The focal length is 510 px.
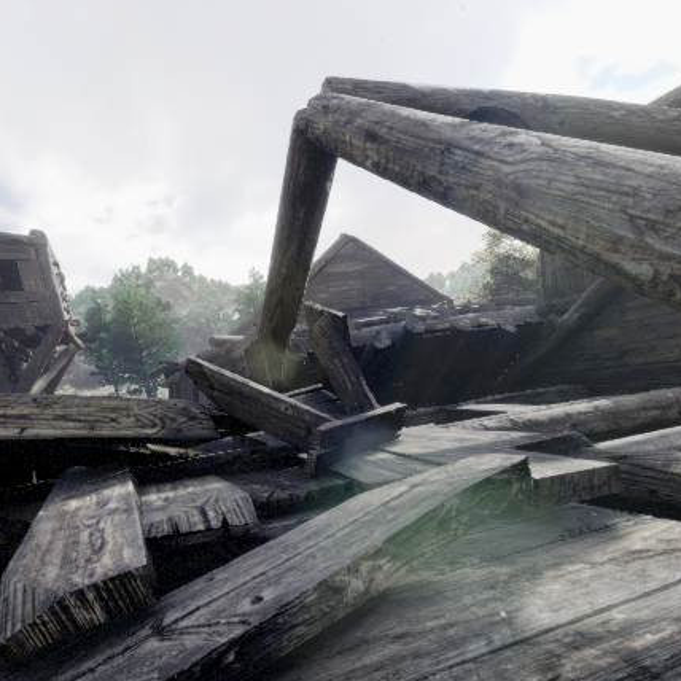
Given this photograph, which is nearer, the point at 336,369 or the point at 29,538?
the point at 29,538

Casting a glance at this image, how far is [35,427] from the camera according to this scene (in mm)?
2151

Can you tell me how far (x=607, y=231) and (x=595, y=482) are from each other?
852mm

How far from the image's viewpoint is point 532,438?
250cm

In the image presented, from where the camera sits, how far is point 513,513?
2007 mm

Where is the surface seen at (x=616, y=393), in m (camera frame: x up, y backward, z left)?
(-0.77, -7.17, -3.79)

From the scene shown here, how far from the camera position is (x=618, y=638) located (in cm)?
102

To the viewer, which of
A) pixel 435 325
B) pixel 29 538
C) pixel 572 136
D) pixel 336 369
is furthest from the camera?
pixel 435 325

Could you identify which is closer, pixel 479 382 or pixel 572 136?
pixel 572 136

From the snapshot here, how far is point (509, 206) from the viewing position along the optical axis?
2272 mm

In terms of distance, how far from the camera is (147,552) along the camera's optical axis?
4.30ft

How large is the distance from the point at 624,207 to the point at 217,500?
5.59 feet

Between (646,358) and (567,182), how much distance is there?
19.5 feet

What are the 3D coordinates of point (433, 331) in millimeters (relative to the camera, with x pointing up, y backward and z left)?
(87, -7558, -1342)

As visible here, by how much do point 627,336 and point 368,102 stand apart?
5.34 meters

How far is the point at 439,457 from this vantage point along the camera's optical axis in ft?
7.37

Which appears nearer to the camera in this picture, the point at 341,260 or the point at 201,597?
the point at 201,597

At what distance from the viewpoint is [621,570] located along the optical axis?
1.35 meters

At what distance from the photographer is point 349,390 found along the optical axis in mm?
3396

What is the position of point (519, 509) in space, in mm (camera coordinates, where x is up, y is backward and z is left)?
(-698, -2042, -728)

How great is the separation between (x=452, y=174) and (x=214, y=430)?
5.78 ft

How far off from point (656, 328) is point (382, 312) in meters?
12.2

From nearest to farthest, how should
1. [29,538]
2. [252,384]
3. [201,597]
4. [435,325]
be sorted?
1. [201,597]
2. [29,538]
3. [252,384]
4. [435,325]
